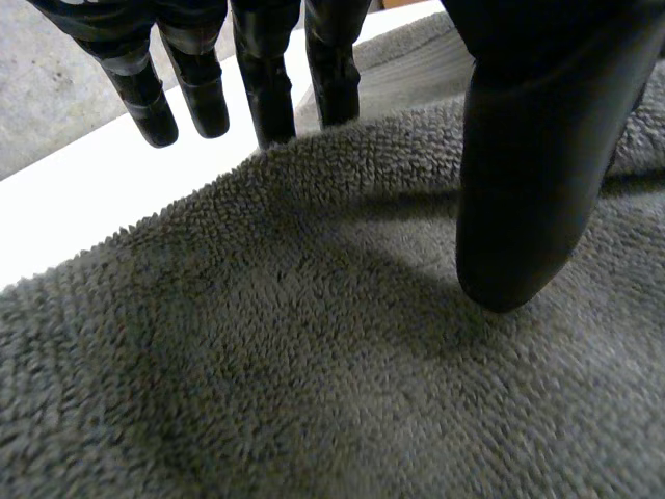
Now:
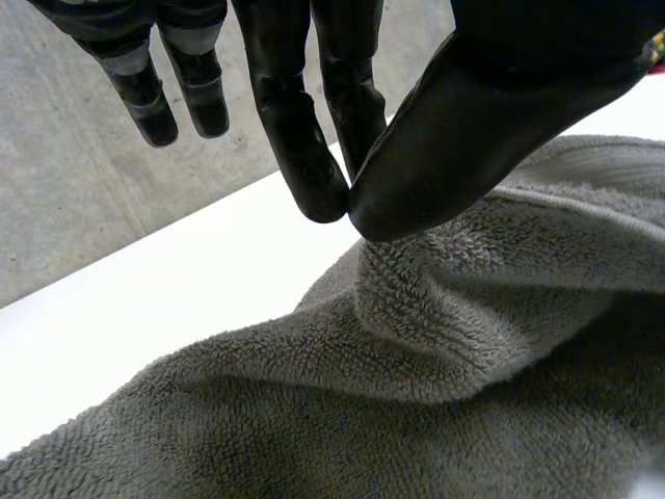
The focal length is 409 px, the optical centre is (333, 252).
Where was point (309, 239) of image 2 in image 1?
[183, 170]
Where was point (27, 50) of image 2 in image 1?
out of view
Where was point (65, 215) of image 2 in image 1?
out of view
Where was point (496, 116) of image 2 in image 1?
on the gripper
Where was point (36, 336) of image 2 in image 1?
out of view
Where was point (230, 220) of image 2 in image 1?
[66, 174]
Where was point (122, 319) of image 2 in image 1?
out of view
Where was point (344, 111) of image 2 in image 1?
moved
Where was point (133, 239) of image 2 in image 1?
out of view
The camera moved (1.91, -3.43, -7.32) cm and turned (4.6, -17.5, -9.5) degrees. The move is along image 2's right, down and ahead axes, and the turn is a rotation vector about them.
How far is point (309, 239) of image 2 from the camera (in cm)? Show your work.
Same point in image 1: (183, 170)
Lens distortion: small
Corrected for the turn = (183, 170) rotated by (-4.6, 17.5, 9.5) degrees = (326, 195)
Parallax in y = 195 - 239 = -44 px
Pixels from centre = 195 - 252 = -57 px
Depth = (focal length · move down - pixels from centre · move ahead) / parallax = (409 · (-3.43) - (-57) · (-7.32)) / (-44) = (-1402.87 - 417.24) / (-44) = -1820.11 / (-44) = 41.4 cm
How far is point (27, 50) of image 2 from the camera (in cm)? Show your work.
Same point in image 1: out of view, so can't triangulate
Depth by eye ≈ 50.6 cm
